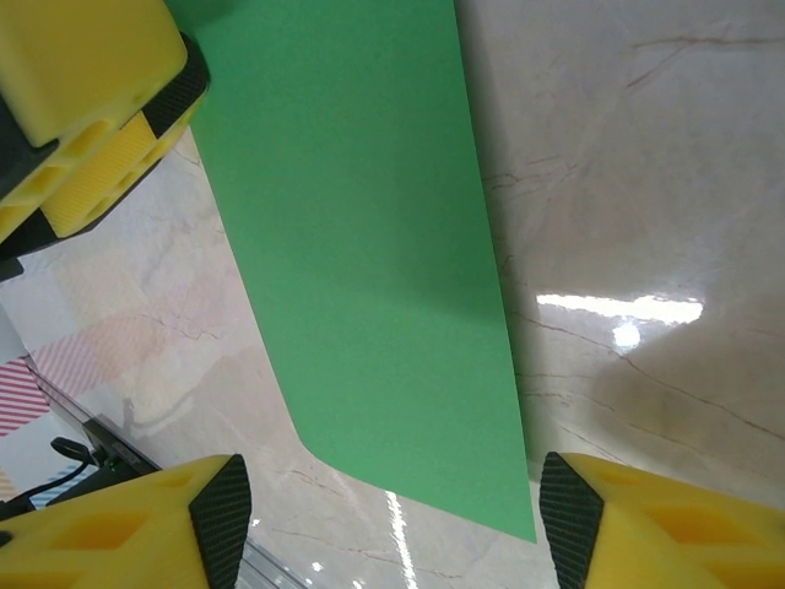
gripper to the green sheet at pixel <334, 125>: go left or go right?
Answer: Left
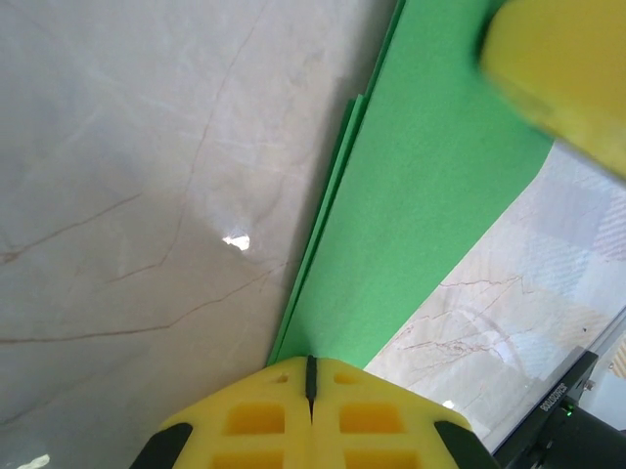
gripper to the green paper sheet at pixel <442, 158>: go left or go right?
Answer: Right
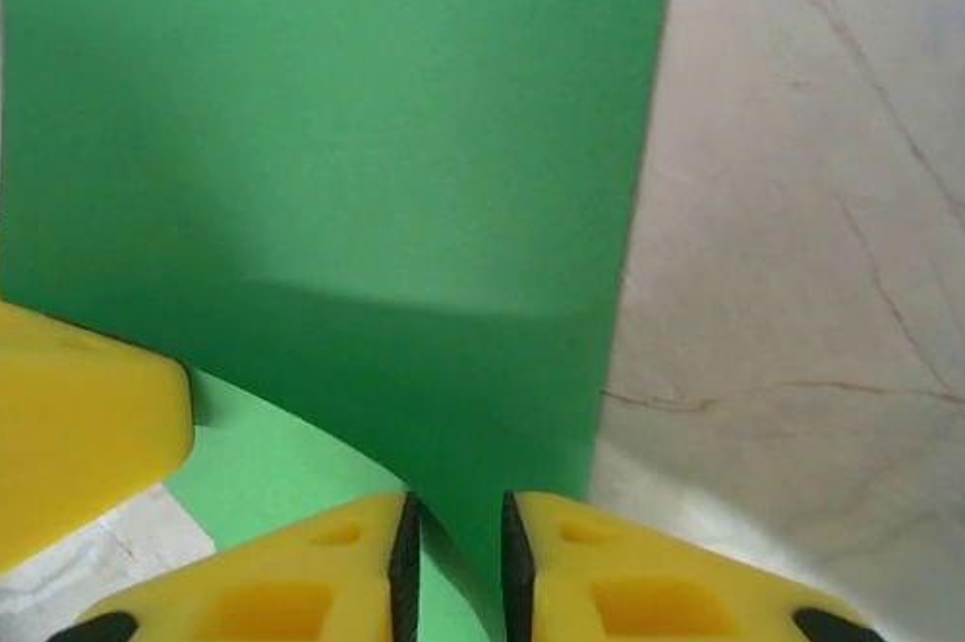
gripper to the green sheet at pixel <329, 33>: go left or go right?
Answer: Left
